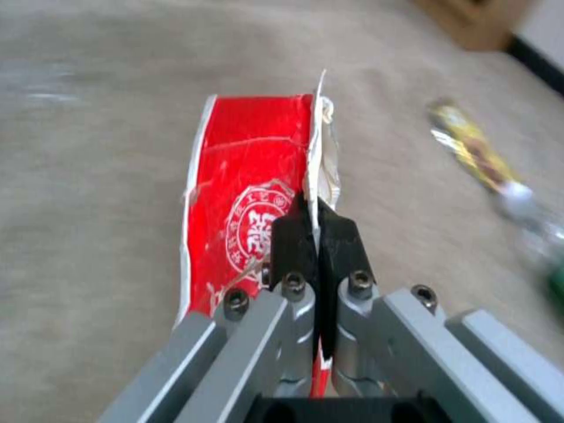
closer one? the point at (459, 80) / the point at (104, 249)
The closer one is the point at (104, 249).
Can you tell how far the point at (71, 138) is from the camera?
Roughly 23.1 cm from the viewpoint.
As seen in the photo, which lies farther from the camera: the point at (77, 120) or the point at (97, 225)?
The farther one is the point at (77, 120).
